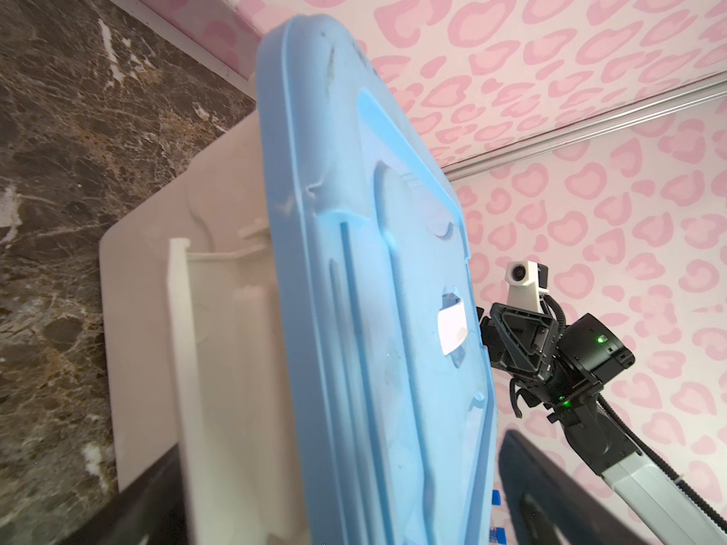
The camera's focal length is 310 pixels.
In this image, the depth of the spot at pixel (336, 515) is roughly 7.2 centimeters.
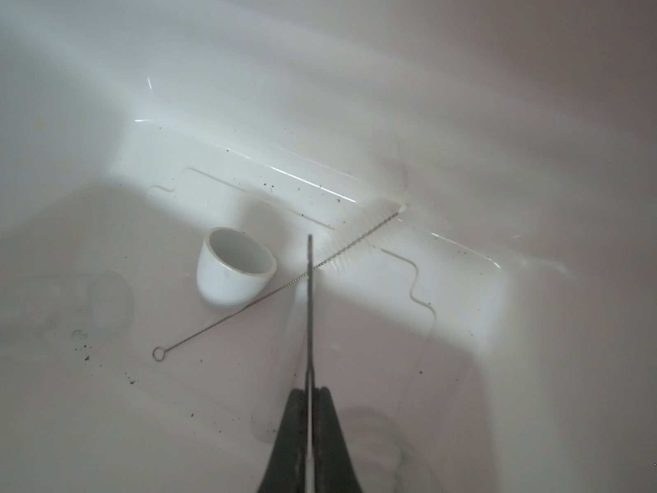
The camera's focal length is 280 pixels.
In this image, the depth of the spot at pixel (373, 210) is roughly 17.4 centimeters.
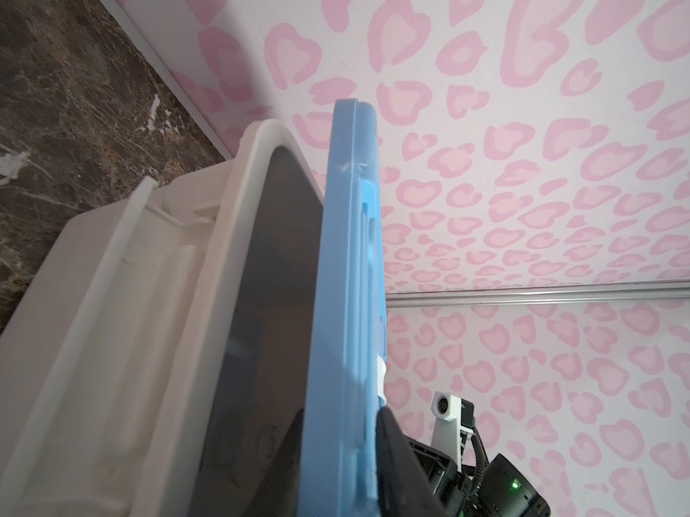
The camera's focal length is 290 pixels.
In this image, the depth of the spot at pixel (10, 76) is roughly 18.1 centimeters.
